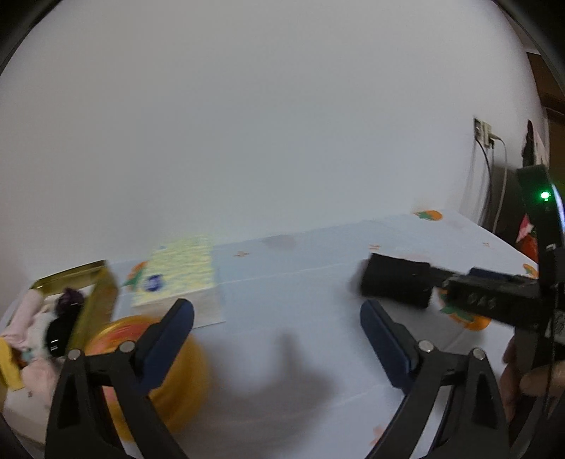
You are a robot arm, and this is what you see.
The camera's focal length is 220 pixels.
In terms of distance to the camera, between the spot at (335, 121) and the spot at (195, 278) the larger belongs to the spot at (335, 121).
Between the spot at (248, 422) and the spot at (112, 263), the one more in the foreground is the spot at (248, 422).
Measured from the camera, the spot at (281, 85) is two hundred sixty-four millimetres away.
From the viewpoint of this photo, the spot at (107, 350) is one hundred twelve millimetres away.
